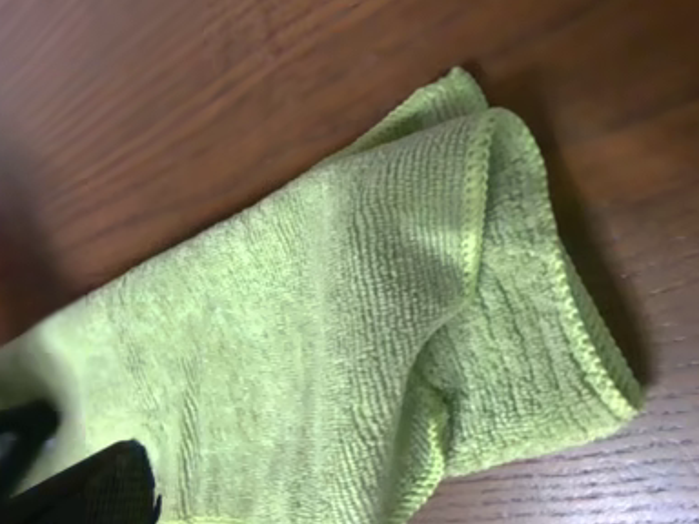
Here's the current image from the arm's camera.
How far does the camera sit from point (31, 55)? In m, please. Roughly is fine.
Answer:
Depth: 0.30 metres.
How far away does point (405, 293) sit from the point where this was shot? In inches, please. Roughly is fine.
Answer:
Maybe 6 inches.
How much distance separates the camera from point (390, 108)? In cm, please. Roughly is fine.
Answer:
Approximately 17 centimetres.
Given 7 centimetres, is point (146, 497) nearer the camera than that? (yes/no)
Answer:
No.
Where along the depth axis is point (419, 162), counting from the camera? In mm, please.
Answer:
Depth: 140 millimetres.
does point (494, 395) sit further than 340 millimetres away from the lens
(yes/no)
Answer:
No.
